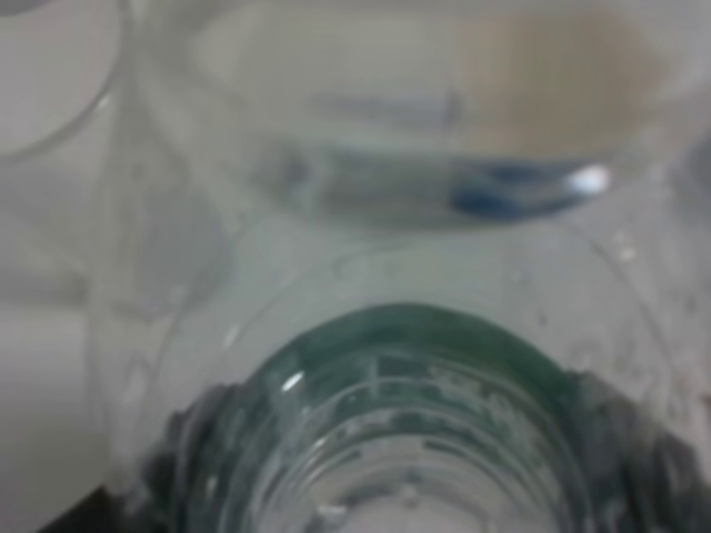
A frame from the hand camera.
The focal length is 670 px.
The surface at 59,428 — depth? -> 0.226 m
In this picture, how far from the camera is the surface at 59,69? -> 0.283 m
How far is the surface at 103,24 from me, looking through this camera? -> 0.291 m
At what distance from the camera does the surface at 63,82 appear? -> 0.280 m
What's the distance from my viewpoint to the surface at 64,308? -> 0.240 m
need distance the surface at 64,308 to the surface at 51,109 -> 0.087 m
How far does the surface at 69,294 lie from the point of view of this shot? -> 0.241 m
